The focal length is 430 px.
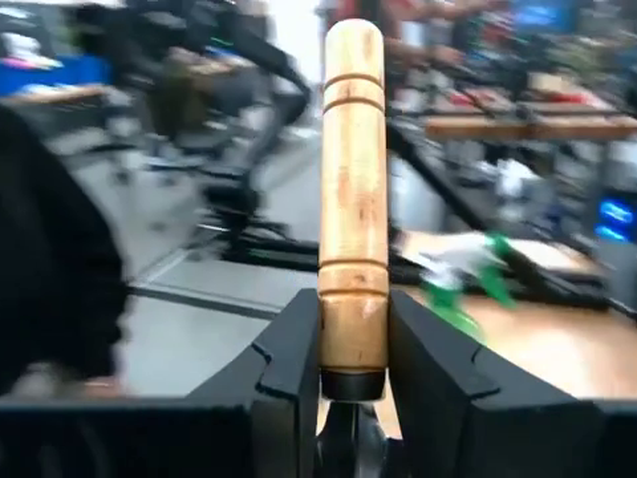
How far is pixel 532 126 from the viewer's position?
1.580 m

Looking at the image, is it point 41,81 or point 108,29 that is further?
point 41,81

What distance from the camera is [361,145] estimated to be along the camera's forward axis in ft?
0.358

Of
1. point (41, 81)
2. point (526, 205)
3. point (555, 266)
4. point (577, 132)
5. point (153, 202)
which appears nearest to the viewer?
point (555, 266)

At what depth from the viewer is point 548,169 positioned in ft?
9.626

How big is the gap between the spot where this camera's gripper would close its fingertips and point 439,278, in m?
0.321

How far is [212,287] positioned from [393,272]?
1.856 metres

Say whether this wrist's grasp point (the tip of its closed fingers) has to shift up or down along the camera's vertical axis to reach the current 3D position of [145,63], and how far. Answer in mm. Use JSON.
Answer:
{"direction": "up", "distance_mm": 222}

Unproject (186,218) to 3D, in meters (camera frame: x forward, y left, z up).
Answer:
(3.351, 1.028, 0.160)

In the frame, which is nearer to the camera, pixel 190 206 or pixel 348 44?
pixel 348 44

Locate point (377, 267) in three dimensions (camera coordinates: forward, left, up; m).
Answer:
(0.101, -0.014, -0.007)

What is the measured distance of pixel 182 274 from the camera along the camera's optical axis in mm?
2506

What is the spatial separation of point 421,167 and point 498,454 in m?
0.530

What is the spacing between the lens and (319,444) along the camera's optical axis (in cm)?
9.3

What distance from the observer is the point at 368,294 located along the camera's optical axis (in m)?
0.097

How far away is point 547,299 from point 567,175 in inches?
102.76

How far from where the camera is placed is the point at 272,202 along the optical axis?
340.6 centimetres

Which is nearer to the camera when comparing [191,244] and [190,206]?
[191,244]

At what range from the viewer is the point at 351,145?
0.357ft

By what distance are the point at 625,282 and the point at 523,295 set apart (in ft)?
0.406

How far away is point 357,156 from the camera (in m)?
0.108

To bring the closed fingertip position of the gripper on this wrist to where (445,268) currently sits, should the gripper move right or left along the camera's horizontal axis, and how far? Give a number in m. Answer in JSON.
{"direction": "right", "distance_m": 0.110}

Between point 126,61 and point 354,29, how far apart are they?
0.464 m

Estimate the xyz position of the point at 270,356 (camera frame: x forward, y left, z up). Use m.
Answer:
(0.071, 0.008, -0.019)

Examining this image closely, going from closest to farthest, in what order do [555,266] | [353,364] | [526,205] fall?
[353,364], [555,266], [526,205]

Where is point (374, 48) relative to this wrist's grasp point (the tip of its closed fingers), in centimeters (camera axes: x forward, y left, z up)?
(1.1, -0.6, 7.1)

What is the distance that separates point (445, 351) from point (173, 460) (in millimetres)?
50
